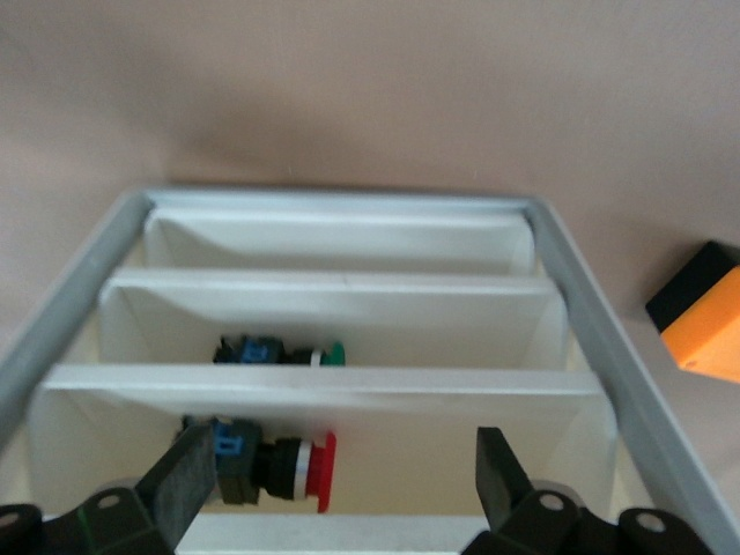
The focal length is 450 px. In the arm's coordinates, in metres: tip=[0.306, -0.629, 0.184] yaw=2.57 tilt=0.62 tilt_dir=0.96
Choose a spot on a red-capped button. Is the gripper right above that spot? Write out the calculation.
Red-capped button: at (283, 467)
Spot straight below the gripper: (363, 203)
Error right in the image ≈ -0.033 m
Error up in the image ≈ -0.049 m
Image right, in the arm's axes = (cos(yaw), sin(yaw)) = (cos(2.57), sin(2.57)) = (-0.841, 0.541)
Image up, in the arm's axes = (-sin(yaw), cos(yaw)) = (-0.541, -0.841)
Move = error right · image right + error up · image up = -0.033 · (-0.841, 0.541) + (-0.049) · (-0.541, -0.841) = (0.054, 0.023) m
Target = tip + move = (0.306, -0.629) + (0.054, 0.023) = (0.360, -0.606) m
Length of the move = √(0.054² + 0.023²) = 0.059 m
Lined up (within 0.02 m)? 0.059 ≥ 0.02, so no
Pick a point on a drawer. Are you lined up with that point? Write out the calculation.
Drawer: at (346, 389)
Spot straight below the gripper: (363, 203)
Error right in the image ≈ -0.003 m
Error up in the image ≈ -0.012 m
Image right, in the arm's axes = (cos(yaw), sin(yaw)) = (cos(2.57), sin(2.57)) = (-0.841, 0.541)
Image up, in the arm's axes = (-sin(yaw), cos(yaw)) = (-0.541, -0.841)
Move = error right · image right + error up · image up = -0.003 · (-0.841, 0.541) + (-0.012) · (-0.541, -0.841) = (0.009, 0.008) m
Target = tip + move = (0.306, -0.629) + (0.009, 0.008) = (0.315, -0.621) m
Length of the move = √(0.009² + 0.008²) = 0.012 m
Lined up (within 0.02 m)? 0.012 < 0.02, so yes
